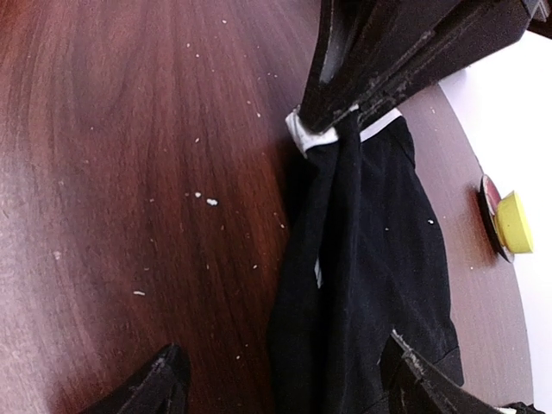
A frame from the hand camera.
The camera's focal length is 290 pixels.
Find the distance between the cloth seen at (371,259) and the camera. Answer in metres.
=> 0.168m
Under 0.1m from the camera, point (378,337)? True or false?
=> false
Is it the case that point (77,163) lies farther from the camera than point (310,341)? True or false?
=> false
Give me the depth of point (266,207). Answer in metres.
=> 0.146m
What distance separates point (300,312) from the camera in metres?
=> 0.127m
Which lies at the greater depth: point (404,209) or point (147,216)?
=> point (404,209)
